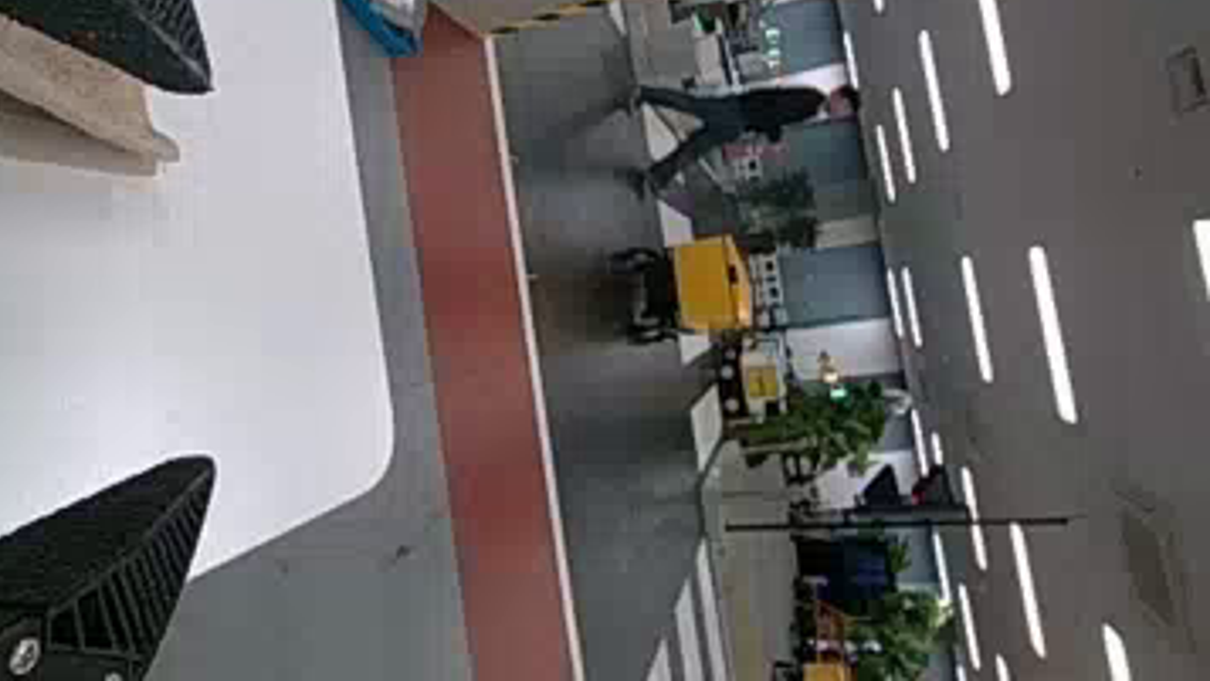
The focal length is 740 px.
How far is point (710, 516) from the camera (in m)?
6.126
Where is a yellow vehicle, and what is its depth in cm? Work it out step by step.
Position in the image: (693, 279)
Endpoints: (636, 297), (750, 281)
Apparent span = √((750 - 636)² + (297 - 281)²) = 115 px
Actual span ≈ 71.7 cm
Distance = focal length · actual span / apparent span = 740 · 71.7 / 115 = 461.4 cm
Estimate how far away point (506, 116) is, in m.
3.218
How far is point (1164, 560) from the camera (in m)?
3.967
